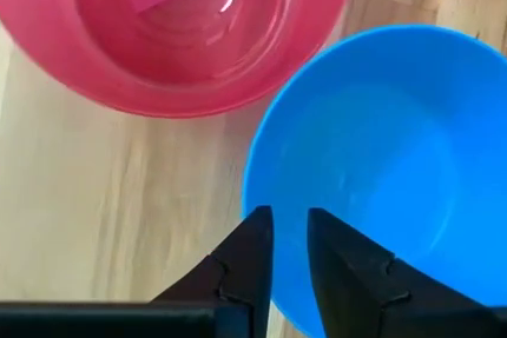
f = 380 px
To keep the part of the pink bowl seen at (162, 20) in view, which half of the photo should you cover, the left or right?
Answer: Right
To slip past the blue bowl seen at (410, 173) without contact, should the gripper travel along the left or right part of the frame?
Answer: Left
